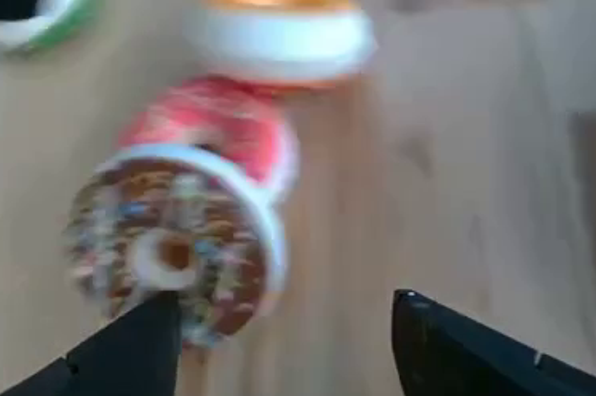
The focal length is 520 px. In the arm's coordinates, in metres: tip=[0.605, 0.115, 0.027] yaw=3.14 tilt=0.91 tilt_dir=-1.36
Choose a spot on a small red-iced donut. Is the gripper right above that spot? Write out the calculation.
Small red-iced donut: pixel (218, 115)
Going straight down, the gripper lands at: (303, 336)
Gap right in the picture ≈ -0.015 m
Gap up in the picture ≈ 0.053 m
Picture right, in the arm's axes = (cos(yaw), sin(yaw)) = (cos(3.14), sin(3.14)) = (-1.000, 0.002)
Picture up, in the arm's axes = (-sin(yaw), cos(yaw)) = (-0.002, -1.000)
Move = gap right × picture right + gap up × picture up = -0.015 × (-1.000, 0.002) + 0.053 × (-0.002, -1.000) = (0.015, -0.053) m
New position = tip + move = (0.605, 0.115) + (0.015, -0.053) = (0.620, 0.062) m
Length of the move = √(0.015² + (-0.053)²) = 0.055 m
Lined up (within 0.02 m)? 0.055 ≥ 0.02, so no
